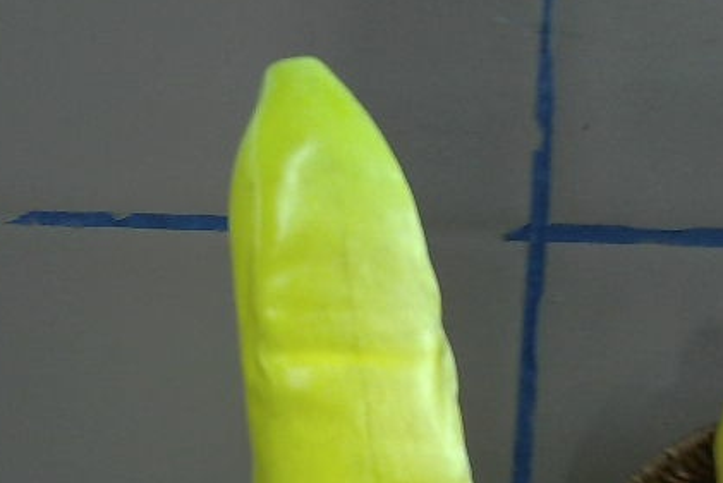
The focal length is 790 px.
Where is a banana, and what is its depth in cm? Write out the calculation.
Pixel: (363, 480)
Endpoints: (248, 415), (455, 396)
Span in pixels = sqrt((455 - 248)**2 + (415 - 396)**2) = 208 px
Actual span ~ 3.3 cm
Depth = focal length * actual span / span in pixels = 790 * 3.3 / 208 = 12.5 cm
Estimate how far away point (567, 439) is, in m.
0.436
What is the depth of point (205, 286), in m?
0.506
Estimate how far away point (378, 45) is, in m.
0.466
